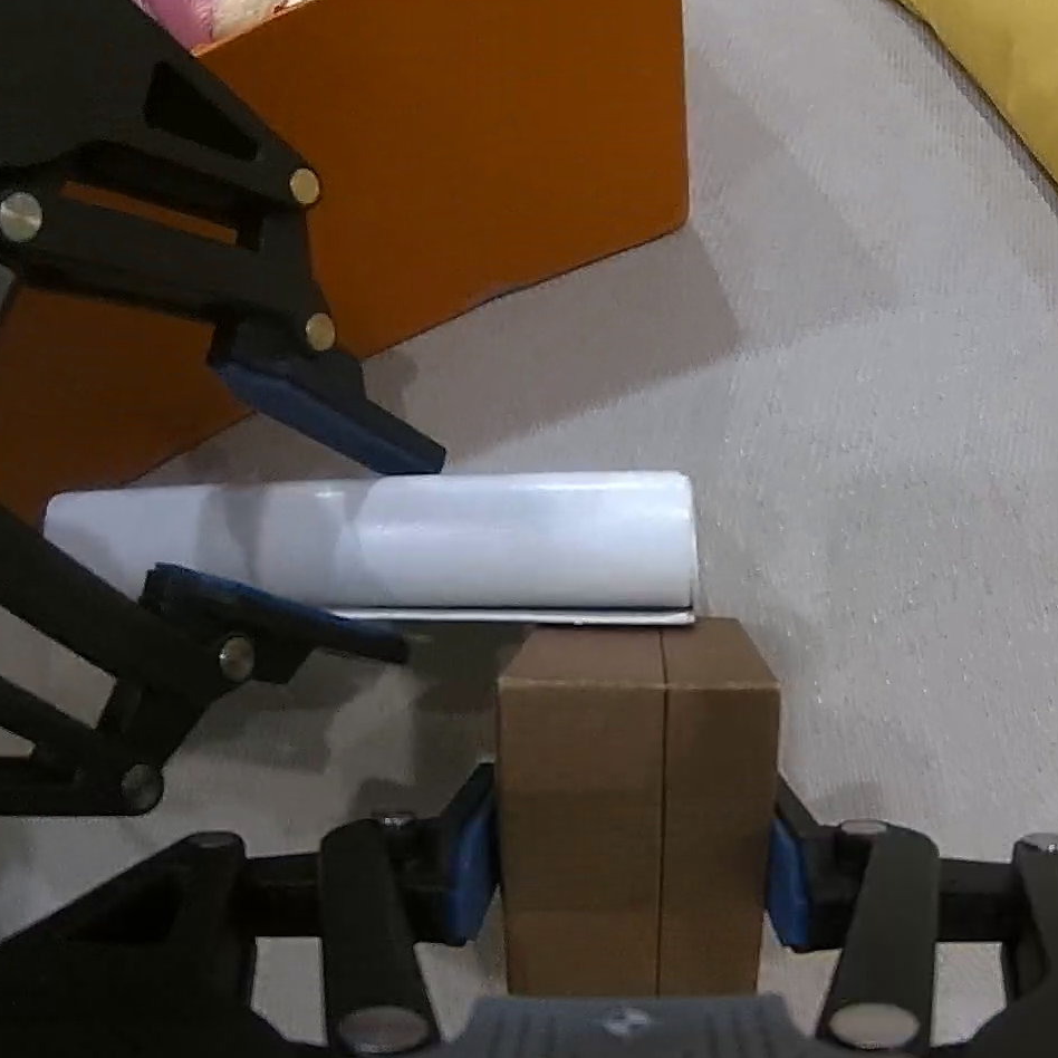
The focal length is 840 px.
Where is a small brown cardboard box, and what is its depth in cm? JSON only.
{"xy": [635, 741], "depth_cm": 11.1}
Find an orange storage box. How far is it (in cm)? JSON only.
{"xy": [450, 90], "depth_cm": 14.6}
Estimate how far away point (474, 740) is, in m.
0.181
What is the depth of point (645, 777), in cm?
11.2
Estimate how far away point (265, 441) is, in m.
0.209
